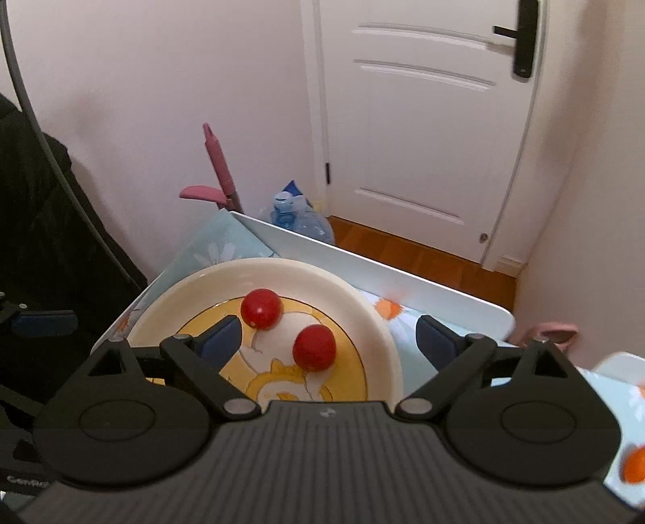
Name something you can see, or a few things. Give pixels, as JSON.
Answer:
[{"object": "blue water bottle", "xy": [298, 218]}]

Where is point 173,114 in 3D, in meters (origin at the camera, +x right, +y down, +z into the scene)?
(-0.384, -0.336, 0.632)

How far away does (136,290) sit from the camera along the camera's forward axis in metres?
0.471

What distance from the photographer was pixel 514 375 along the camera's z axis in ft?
0.205

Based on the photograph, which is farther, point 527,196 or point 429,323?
point 527,196

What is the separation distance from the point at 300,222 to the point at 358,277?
638 millimetres

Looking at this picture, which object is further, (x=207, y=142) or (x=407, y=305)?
(x=207, y=142)

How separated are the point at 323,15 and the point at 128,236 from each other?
96.2 centimetres

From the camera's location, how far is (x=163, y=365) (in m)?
0.077

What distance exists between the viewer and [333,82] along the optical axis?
40.30 inches

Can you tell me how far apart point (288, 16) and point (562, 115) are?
971mm

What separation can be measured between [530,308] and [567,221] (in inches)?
13.14

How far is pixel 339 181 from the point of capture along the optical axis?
53.07 inches

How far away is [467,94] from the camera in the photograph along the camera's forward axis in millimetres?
810

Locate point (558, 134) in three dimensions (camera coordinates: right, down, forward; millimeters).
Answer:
(757, -369, 711)

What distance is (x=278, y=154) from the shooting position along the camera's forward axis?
108.9 cm

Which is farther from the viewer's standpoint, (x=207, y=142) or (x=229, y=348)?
(x=207, y=142)

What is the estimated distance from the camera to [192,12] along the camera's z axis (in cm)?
52.5
